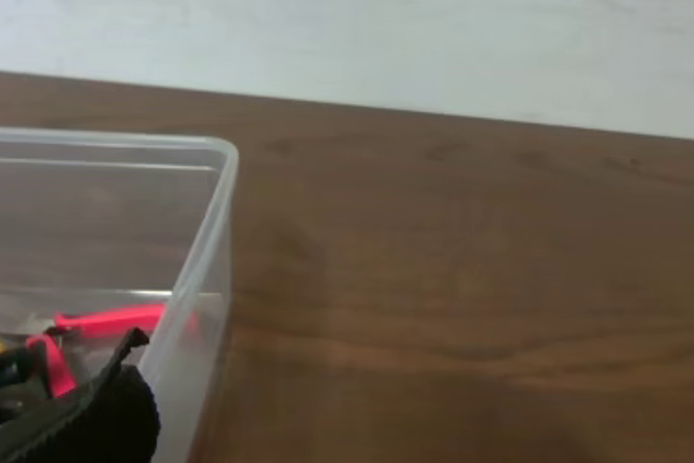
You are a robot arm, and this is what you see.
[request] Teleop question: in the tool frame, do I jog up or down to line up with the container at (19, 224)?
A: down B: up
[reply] A
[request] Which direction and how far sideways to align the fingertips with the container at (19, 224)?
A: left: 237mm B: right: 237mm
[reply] A
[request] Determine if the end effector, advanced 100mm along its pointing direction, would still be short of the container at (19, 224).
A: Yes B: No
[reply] A
